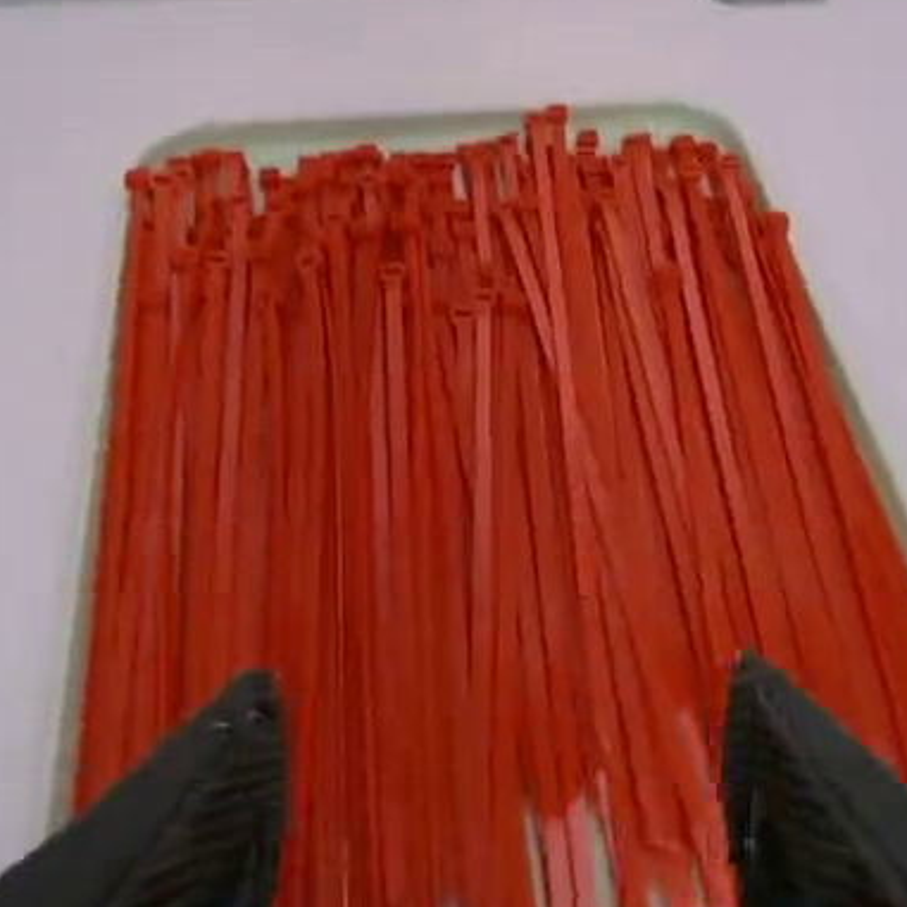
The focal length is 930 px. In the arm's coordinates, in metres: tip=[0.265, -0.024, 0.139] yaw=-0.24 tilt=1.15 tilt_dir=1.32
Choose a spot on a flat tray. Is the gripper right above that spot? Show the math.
Flat tray: pixel (89, 591)
Spot straight below the gripper: below the image
Error right in the image ~ -0.121 m
Error up in the image ~ 0.094 m
Image right, in the arm's axes = (cos(yaw), sin(yaw)) = (cos(-0.24), sin(-0.24)) = (0.971, -0.238)
Image up, in the arm's axes = (-sin(yaw), cos(yaw)) = (0.238, 0.971)
Move = error right * image right + error up * image up = -0.121 * (0.971, -0.238) + 0.094 * (0.238, 0.971) = (-0.095, 0.120) m
New position = tip + move = (0.265, -0.024) + (-0.095, 0.120) = (0.170, 0.096) m
Length of the move = sqrt((-0.095)**2 + 0.120**2) = 0.153 m
Lined up (within 0.02 m)? 0.153 >= 0.02, so no
